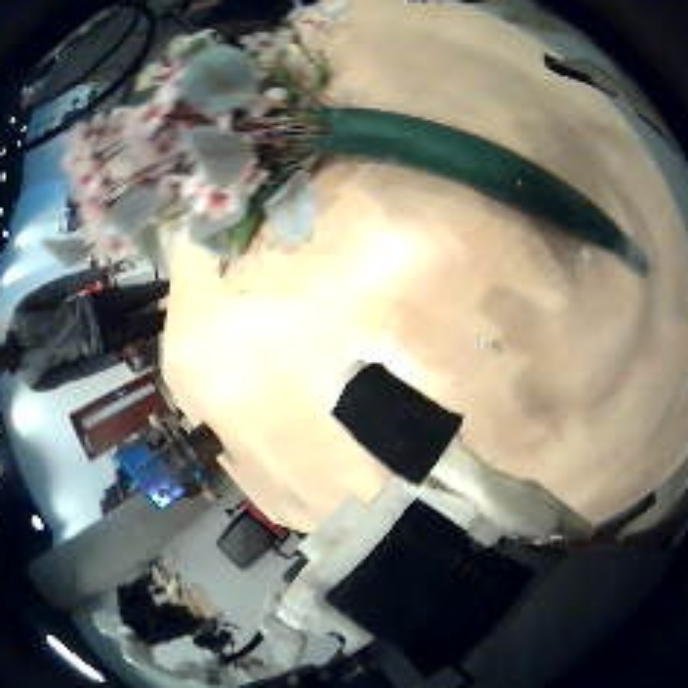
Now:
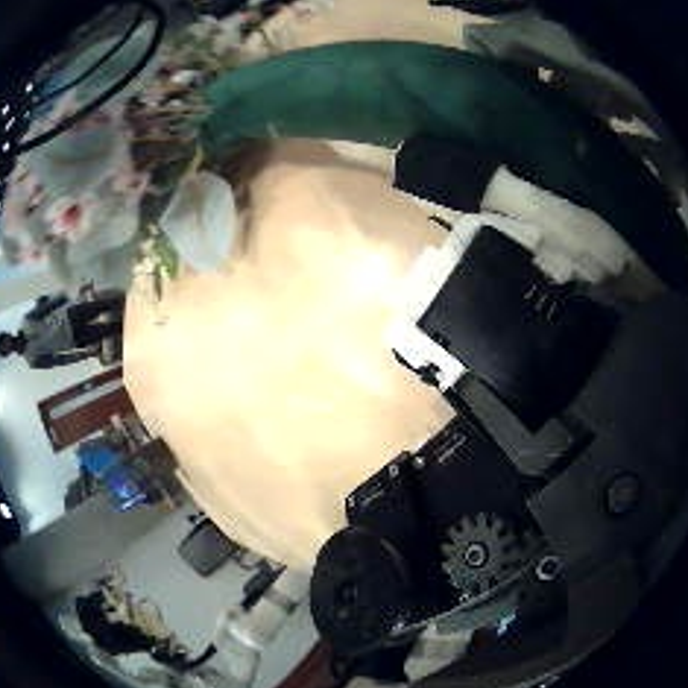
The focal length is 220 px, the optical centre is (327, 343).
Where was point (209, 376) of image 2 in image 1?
[269, 343]
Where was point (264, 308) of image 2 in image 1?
[328, 272]
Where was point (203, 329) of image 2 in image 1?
[265, 300]
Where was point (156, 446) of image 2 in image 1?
[199, 434]
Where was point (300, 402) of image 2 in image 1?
[360, 347]
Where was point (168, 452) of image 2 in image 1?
[212, 436]
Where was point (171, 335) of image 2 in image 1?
[227, 313]
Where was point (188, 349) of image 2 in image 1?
[247, 323]
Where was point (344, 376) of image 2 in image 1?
[398, 316]
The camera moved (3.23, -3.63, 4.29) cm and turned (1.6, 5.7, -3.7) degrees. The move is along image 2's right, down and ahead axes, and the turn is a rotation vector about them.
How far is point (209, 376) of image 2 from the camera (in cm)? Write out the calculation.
Match in image 1: (269, 343)
Lens distortion: too large to triangulate
Depth by eye ≈ 23.8 cm
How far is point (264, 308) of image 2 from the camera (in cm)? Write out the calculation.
Match in image 1: (328, 272)
Lens distortion: small
Without the rotation = (328, 272) rotated by (-1.6, -5.7, 3.7) degrees = (311, 278)
Disparity in x = 311 - 264 = 47 px
Pixels from centre = 311 - 327 = -16 px
Depth = (focal length · move right - pixels from centre · move ahead) / disparity = (220 · 3.23 - (-16) · 4.29) / 47 = (710.6 - (-68.64)) / 47 = 779.24 / 47 = 16.6 cm
